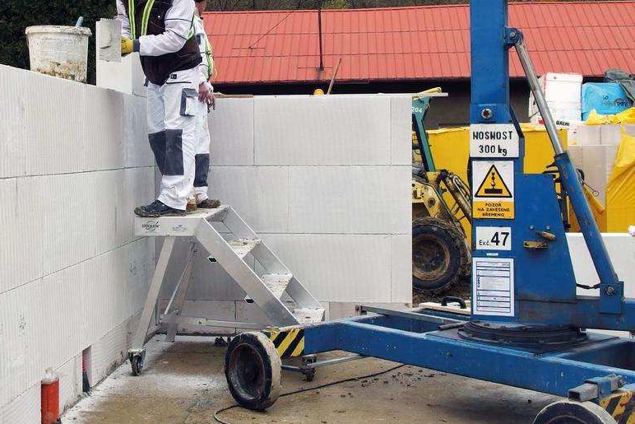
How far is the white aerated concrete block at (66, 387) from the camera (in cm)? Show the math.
Opposite edges: (80, 353), (60, 413)
Actual size ≈ 35.9 cm
Size in pixels = √((80 - 60)² + (413 - 353)²) = 63 px
Focal length ≈ 910 px
Distance = focal length × actual size / size in pixels = 910 × 35.9 / 63 = 518.6 cm
